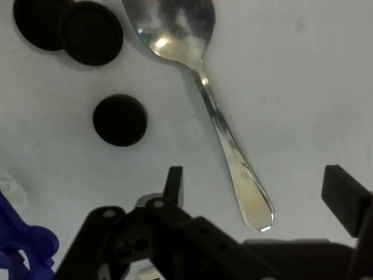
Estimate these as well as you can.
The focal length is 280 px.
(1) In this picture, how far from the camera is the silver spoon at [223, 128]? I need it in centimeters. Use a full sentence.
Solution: Seen from the camera, the silver spoon at [223, 128] lies at a depth of 17.4 cm.
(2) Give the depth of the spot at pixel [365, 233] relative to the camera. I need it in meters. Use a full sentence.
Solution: The range from the camera to the spot at pixel [365, 233] is 0.087 m.
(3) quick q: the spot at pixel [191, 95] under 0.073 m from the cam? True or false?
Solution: false
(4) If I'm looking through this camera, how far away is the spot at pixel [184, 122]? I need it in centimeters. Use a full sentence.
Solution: The distance from the camera to the spot at pixel [184, 122] is 17.5 cm.
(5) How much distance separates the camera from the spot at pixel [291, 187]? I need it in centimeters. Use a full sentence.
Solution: From where the picture was taken, the spot at pixel [291, 187] is about 19.0 cm away.
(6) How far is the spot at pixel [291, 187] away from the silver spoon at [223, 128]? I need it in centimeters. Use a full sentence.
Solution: In the real scene, the spot at pixel [291, 187] and the silver spoon at [223, 128] are separated by 6.5 cm, point to point.
